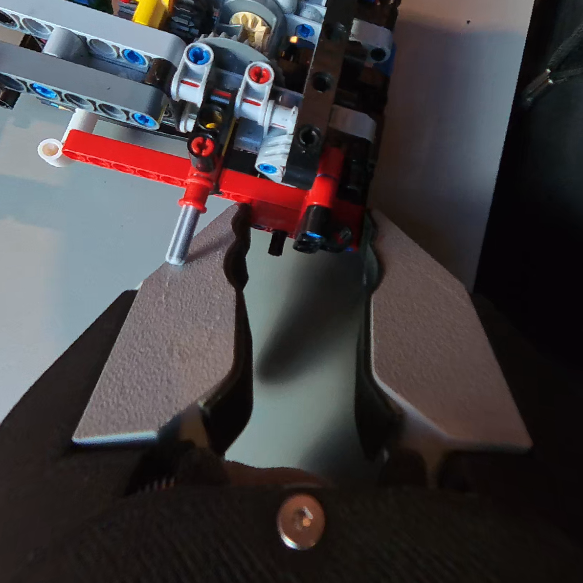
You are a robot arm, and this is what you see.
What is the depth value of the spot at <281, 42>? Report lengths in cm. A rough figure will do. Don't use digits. Eleven centimetres
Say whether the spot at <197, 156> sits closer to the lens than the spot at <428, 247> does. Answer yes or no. Yes
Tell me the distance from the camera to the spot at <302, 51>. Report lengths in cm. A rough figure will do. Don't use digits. Eleven centimetres
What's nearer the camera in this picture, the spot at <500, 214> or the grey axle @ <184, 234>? The grey axle @ <184, 234>
